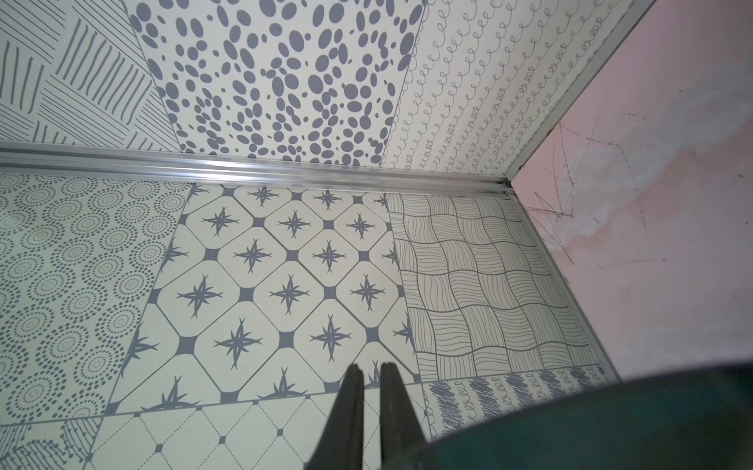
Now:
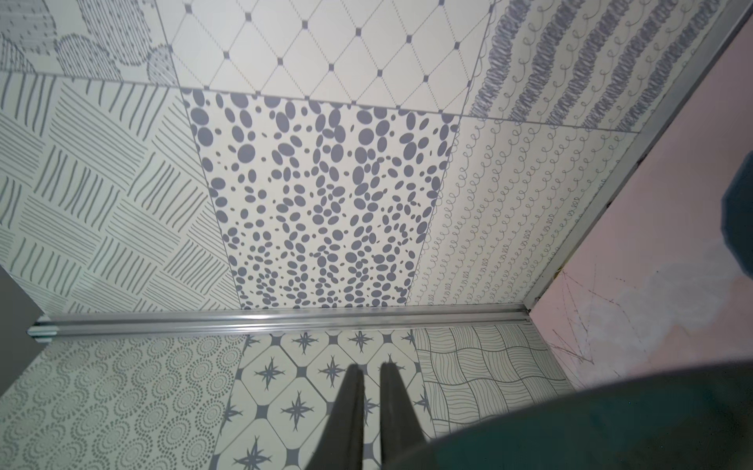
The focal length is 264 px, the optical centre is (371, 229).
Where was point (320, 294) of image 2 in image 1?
[280, 140]
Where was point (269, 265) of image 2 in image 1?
[208, 85]
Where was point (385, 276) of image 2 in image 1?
[358, 121]
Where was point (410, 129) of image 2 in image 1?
out of view
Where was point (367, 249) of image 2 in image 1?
[336, 73]
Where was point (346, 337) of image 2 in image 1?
[312, 195]
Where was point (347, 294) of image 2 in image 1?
[312, 144]
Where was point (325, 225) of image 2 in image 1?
[278, 18]
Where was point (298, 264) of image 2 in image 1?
[247, 88]
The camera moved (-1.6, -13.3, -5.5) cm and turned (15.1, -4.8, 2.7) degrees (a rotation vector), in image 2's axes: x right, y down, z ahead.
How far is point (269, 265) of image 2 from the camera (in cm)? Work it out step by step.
Same point in image 1: (208, 85)
Lens distortion: small, but non-square pixels can throw off triangulation
Depth by eye: about 46.7 cm
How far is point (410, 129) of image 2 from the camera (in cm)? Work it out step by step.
Same point in image 1: out of view, so can't triangulate
Depth by eye: about 34.9 cm
